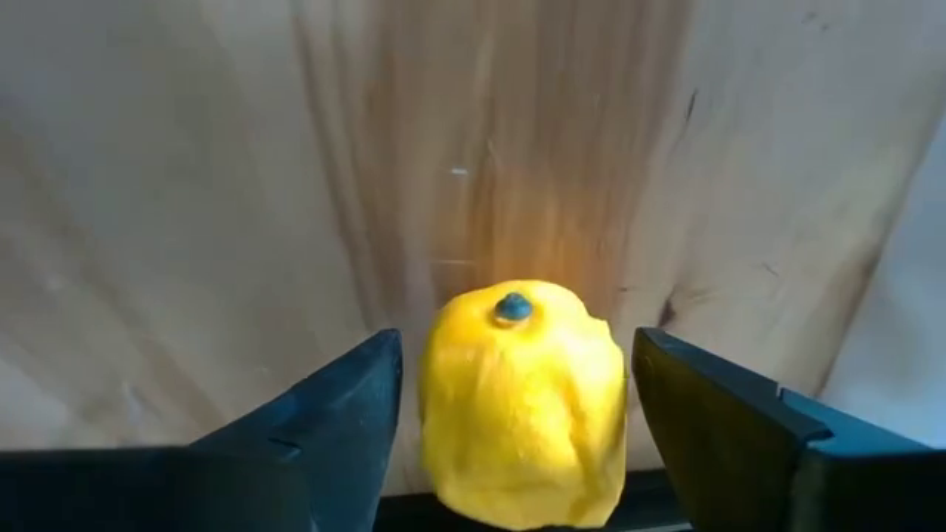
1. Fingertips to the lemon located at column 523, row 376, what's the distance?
About 2.3 cm.
